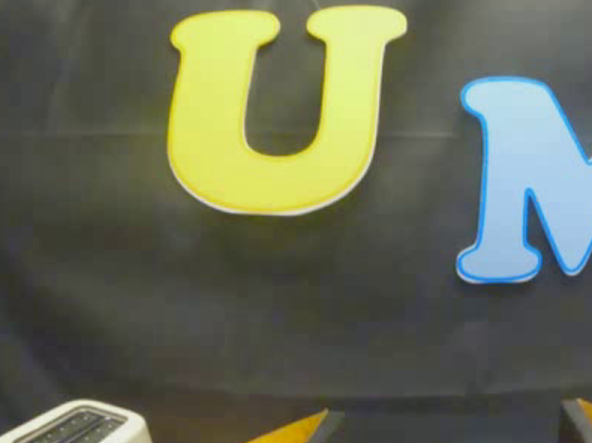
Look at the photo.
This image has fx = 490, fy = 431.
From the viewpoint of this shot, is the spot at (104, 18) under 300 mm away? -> No
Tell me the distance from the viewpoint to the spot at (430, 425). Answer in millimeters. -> 478 mm
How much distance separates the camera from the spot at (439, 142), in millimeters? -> 639 mm
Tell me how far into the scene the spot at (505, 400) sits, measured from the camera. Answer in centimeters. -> 63.7 cm
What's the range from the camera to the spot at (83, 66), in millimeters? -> 723 mm
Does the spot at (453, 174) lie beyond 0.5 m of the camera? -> Yes
